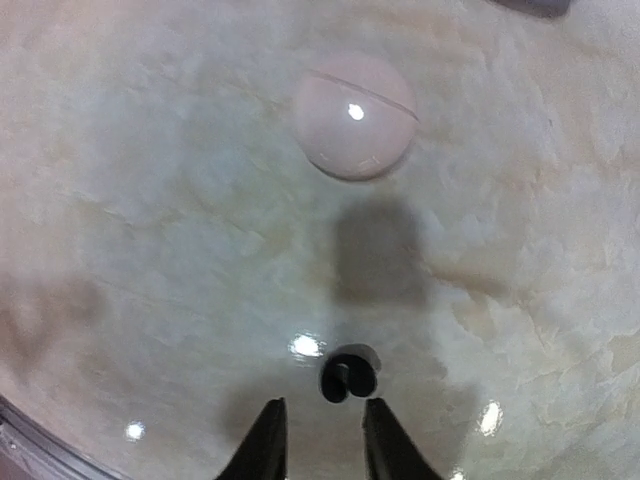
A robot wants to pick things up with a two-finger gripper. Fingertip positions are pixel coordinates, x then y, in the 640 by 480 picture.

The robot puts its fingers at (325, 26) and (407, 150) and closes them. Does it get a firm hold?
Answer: No

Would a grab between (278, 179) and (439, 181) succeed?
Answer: No

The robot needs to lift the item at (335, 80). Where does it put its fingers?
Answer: [[270, 124], [435, 106]]

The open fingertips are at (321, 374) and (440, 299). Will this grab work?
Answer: No

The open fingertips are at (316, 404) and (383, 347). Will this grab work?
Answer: Yes

